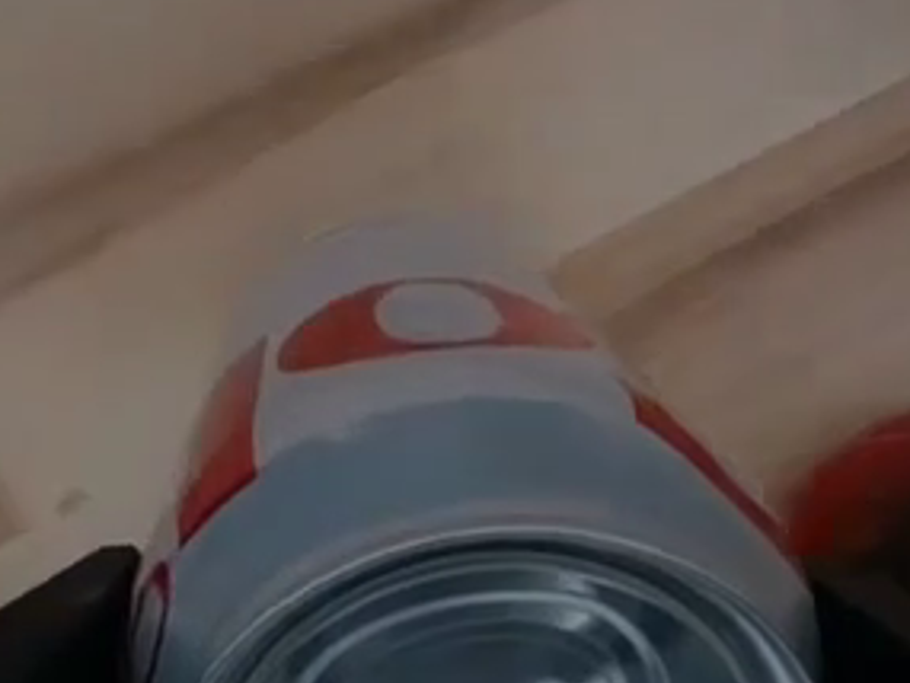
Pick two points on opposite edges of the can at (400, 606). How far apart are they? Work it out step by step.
Real size ≈ 5.8 cm
Opposite edges: (135, 606), (809, 606)
Size in the image = 809 - 135 = 674 px
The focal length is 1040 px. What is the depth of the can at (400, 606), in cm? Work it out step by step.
Depth = focal length · real size / size in the image = 1040 · 5.8 / 674 = 8.9 cm
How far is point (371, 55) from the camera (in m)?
0.183
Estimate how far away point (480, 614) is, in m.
0.083
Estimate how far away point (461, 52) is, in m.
0.185
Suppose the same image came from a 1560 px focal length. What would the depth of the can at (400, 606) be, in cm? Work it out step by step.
Depth = focal length · real size / size in the image = 1560 · 5.8 / 674 = 13.4 cm
